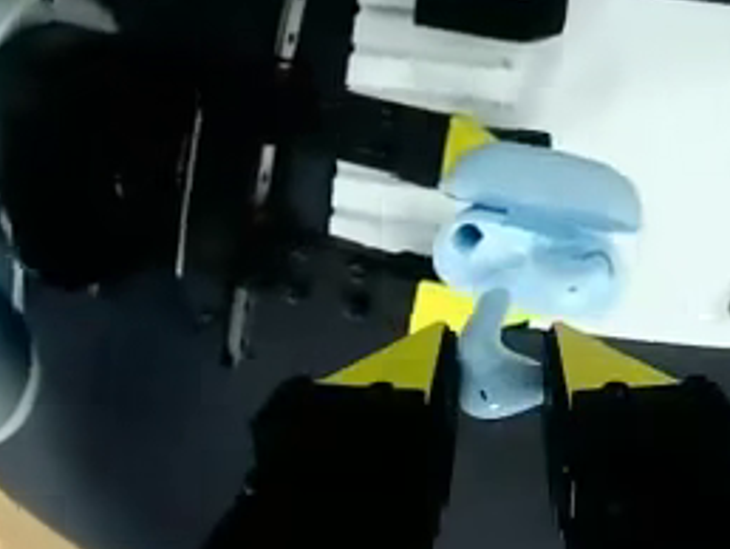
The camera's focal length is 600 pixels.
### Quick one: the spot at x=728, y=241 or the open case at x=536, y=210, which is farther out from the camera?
The spot at x=728, y=241.

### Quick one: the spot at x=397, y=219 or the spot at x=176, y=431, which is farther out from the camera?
The spot at x=176, y=431.

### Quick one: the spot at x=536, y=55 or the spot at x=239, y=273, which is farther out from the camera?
The spot at x=536, y=55.

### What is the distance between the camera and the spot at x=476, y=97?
0.258 m.

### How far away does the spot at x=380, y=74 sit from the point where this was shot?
0.272 m.

